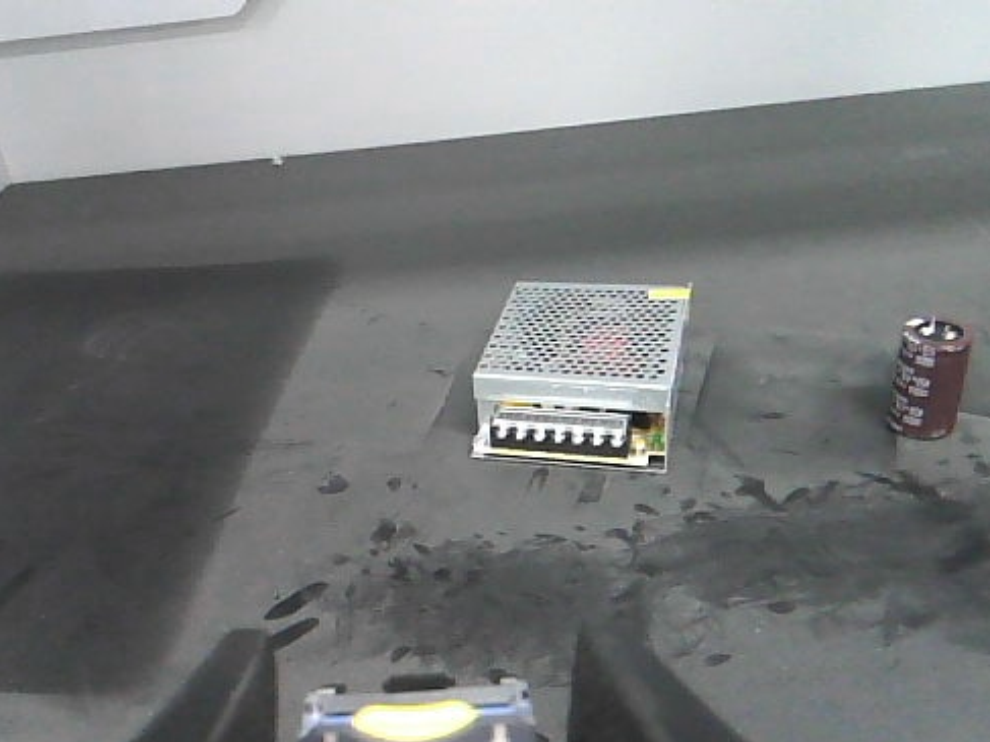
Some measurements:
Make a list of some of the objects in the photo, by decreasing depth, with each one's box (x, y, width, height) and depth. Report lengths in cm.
silver metal power supply: [472, 283, 219, 189]; 49.9 cm
dark red capacitor: [886, 317, 88, 122]; 46.4 cm

